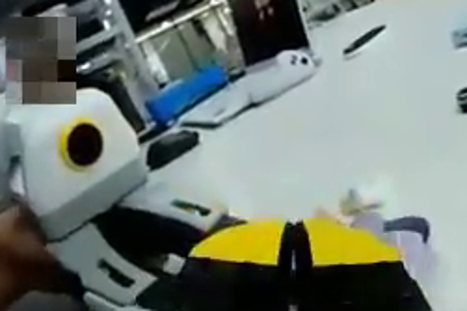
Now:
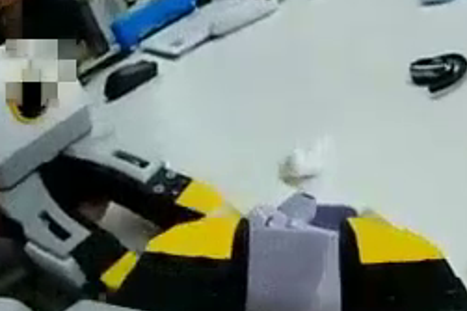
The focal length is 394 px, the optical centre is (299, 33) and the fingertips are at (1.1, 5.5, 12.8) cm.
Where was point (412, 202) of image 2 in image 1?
out of view
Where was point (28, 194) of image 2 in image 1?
[84, 244]
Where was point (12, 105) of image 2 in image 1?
[64, 151]
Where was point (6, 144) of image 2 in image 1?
[57, 193]
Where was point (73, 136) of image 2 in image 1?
[128, 187]
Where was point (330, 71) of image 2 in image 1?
[377, 116]
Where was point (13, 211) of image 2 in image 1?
[68, 261]
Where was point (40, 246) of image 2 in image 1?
[100, 295]
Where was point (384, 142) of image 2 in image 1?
[441, 165]
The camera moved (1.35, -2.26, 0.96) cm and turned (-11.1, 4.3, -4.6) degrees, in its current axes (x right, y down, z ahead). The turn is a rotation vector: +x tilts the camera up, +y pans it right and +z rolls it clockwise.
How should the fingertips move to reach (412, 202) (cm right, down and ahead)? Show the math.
Same point in image 1: out of view, so can't triangulate
Depth by eye ~ 16.3 cm
Right of the camera ~ 5.1 cm
Down from the camera ~ 7.7 cm
Offset = (right, down, depth) - fingertips = (5.1, 7.7, 16.3) - (1.1, 5.5, 12.8) = (4.0, 2.2, 3.5) cm
Between the fingers? no
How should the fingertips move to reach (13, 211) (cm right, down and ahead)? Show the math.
Same point in image 1: (68, 261)
Lens distortion: too large to triangulate
Depth by eye ~ 14.5 cm
Right of the camera ~ -14.5 cm
Down from the camera ~ 9.0 cm
Offset = (right, down, depth) - fingertips = (-14.5, 9.0, 14.5) - (1.1, 5.5, 12.8) = (-15.6, 3.5, 1.7) cm
Between the fingers? no
